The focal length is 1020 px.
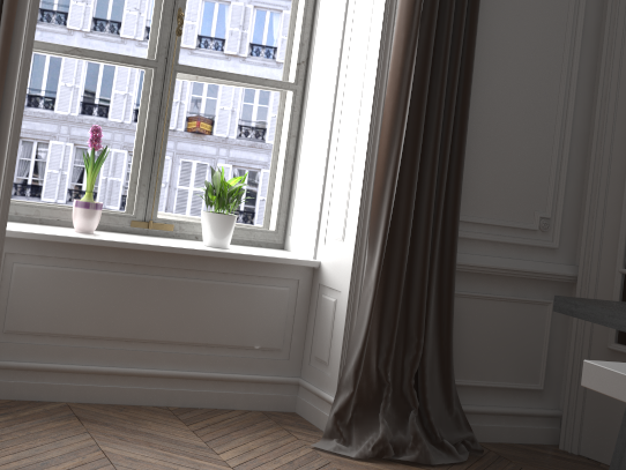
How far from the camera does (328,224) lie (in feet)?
15.4

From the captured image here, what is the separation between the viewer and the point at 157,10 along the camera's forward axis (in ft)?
15.6

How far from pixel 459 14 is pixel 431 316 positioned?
130cm

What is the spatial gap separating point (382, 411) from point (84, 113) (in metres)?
3.99

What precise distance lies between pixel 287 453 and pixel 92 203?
131 cm

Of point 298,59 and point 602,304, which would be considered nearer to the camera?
point 602,304

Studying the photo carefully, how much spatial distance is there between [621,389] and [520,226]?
2.45 metres

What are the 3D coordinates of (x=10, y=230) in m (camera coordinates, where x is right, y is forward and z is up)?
(-1.23, 4.10, 0.01)

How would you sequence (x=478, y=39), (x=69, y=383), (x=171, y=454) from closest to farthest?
(x=171, y=454) → (x=69, y=383) → (x=478, y=39)

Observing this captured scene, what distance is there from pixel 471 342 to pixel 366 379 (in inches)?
24.4

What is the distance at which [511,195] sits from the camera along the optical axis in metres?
4.77

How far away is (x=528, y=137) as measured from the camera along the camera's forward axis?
4.78 m

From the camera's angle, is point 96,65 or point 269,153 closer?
point 96,65

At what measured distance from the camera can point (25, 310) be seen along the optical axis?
166 inches

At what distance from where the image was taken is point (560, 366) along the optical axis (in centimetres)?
499

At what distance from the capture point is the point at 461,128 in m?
4.46

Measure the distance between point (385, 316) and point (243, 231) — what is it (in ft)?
2.95

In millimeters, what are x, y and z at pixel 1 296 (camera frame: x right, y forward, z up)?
(-1277, 4177, -255)

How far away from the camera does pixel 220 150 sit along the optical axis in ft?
25.5

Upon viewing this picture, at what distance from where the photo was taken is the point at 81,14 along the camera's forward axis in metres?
7.30

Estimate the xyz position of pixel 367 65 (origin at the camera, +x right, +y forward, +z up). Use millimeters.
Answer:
(244, 4483, 745)

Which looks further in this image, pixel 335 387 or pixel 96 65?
pixel 96 65

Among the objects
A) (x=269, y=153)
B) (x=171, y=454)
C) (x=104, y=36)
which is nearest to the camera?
(x=171, y=454)
